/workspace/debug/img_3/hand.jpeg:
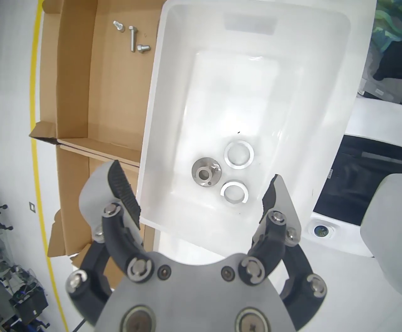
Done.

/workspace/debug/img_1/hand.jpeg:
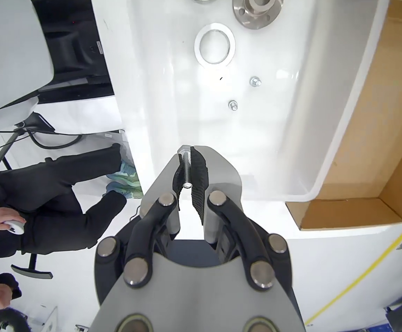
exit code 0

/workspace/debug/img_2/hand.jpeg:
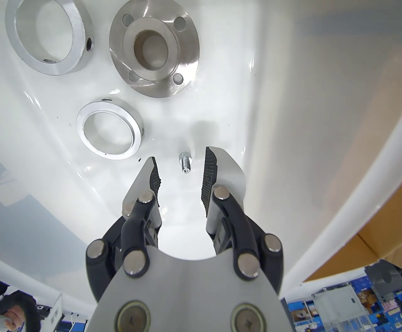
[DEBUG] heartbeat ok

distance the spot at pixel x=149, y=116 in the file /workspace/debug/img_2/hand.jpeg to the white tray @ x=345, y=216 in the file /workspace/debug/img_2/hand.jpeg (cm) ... 13
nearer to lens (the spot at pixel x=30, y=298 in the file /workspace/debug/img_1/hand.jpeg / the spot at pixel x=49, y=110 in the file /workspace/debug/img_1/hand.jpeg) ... spot at pixel x=49, y=110 in the file /workspace/debug/img_1/hand.jpeg
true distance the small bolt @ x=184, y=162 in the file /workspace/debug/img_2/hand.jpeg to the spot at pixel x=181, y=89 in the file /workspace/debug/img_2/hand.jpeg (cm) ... 6
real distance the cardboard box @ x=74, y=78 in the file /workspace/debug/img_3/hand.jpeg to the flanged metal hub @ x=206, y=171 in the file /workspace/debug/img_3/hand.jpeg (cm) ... 33
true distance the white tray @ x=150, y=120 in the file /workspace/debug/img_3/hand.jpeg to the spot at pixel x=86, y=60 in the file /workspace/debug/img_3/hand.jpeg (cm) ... 27
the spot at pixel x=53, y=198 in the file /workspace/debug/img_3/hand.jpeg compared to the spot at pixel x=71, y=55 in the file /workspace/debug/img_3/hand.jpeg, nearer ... spot at pixel x=71, y=55 in the file /workspace/debug/img_3/hand.jpeg
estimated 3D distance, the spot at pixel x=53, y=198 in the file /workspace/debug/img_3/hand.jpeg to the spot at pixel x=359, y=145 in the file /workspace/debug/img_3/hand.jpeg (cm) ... 253
